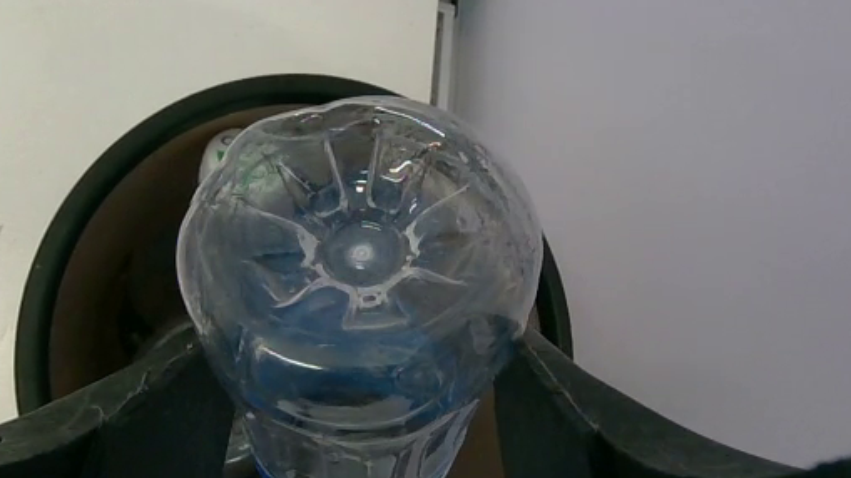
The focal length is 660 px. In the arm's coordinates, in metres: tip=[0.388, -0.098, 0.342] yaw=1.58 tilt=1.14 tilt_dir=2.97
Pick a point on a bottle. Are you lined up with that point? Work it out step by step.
Bottle: at (360, 251)
Spot straight below the gripper: (365, 326)
Error right in the image ≈ -0.005 m
Error up in the image ≈ 0.015 m
Image right, in the arm's axes = (cos(yaw), sin(yaw)) = (cos(1.58), sin(1.58)) = (-0.009, 1.000)
Image up, in the arm's axes = (-sin(yaw), cos(yaw)) = (-1.000, -0.009)
Move = error right × image right + error up × image up = -0.005 × (-0.009, 1.000) + 0.015 × (-1.000, -0.009) = (-0.015, -0.005) m
New position = tip + move = (0.388, -0.098) + (-0.015, -0.005) = (0.373, -0.103) m
Length of the move = √((-0.015)² + (-0.005)²) = 0.016 m
Lined up (within 0.02 m)? 0.016 < 0.02, so yes
